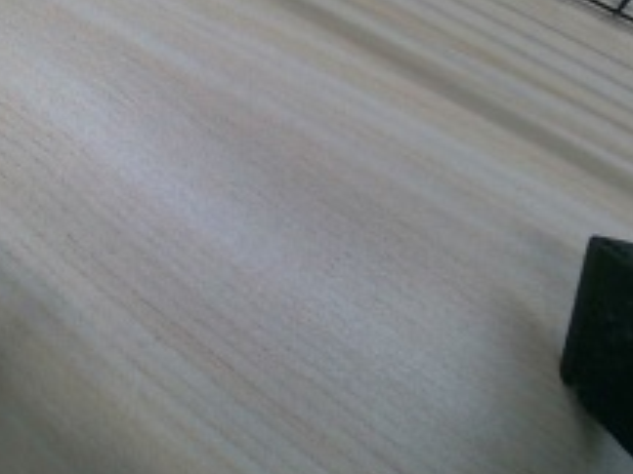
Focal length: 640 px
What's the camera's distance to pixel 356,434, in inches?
Roughly 3.9 in.

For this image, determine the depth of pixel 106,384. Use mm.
Roughly 95 mm.

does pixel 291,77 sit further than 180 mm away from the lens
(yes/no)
No.

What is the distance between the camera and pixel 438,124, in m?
Roughly 0.125 m.

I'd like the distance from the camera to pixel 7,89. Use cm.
Roughly 11.4 cm.

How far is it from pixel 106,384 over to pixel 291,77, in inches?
Roughly 2.7 in.

